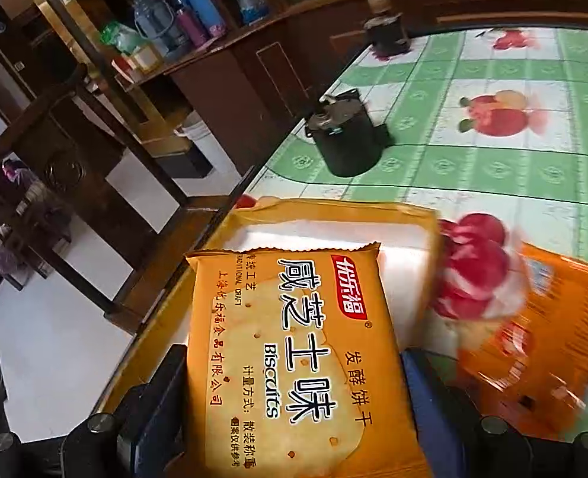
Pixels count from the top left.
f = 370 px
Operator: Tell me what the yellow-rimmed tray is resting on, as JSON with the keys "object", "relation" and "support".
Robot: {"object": "yellow-rimmed tray", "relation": "on", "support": "tablecloth"}
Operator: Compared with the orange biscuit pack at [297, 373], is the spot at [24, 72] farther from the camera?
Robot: yes
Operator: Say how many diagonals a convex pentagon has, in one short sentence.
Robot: A convex pentagon has five diagonals.
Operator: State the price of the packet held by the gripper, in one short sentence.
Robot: I can't tell the packet's price from the photo.
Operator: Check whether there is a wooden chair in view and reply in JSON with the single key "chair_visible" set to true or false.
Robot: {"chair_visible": true}
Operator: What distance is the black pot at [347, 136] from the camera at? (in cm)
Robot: approx. 30.9 cm
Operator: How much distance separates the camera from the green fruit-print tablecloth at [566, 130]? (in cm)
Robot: approx. 25.3 cm
